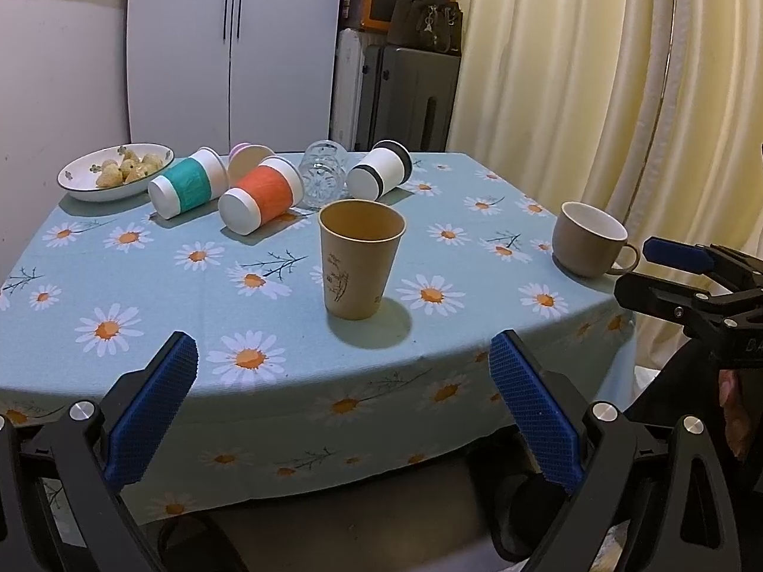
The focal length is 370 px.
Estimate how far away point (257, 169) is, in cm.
42.7
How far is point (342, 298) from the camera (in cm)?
30.1
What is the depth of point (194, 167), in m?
0.43
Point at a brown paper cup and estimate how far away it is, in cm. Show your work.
Pixel: (348, 285)
Edges: (362, 200), (362, 319)
Size in pixels = 319 − 200 = 119 px
Physical size ≈ 10.3 cm
Distance from the camera = focal length × physical size / size in pixels = 370 × 10.3 / 119 = 32.0 cm
